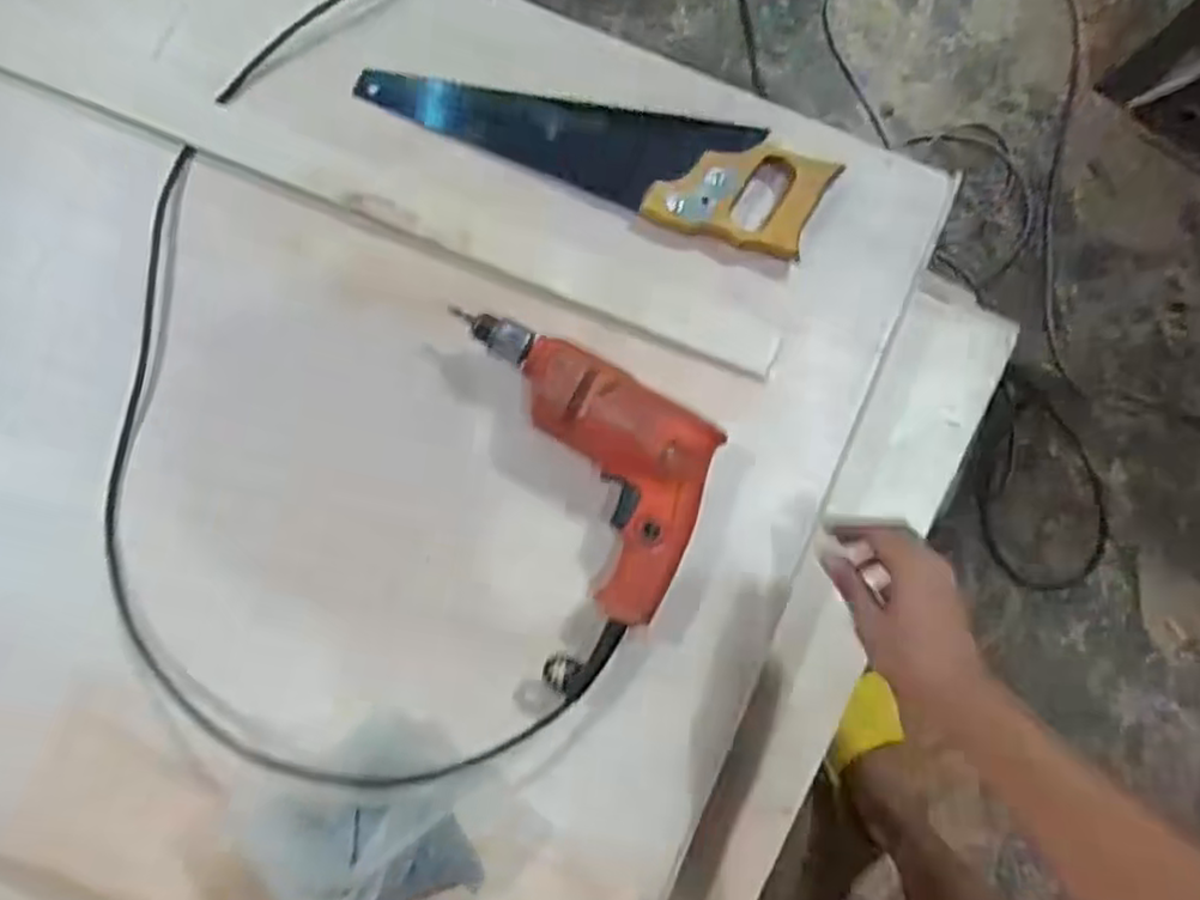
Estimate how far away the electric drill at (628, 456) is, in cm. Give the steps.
Edge pixels: (492, 314), (646, 624)
Physical size ~ 26.9 cm
Apparent size = sqrt((646 - 492)**2 + (624 - 314)**2) = 346 px
Focal length ~ 800 px
Distance from the camera = focal length * physical size / apparent size = 800 * 26.9 / 346 = 62.2 cm
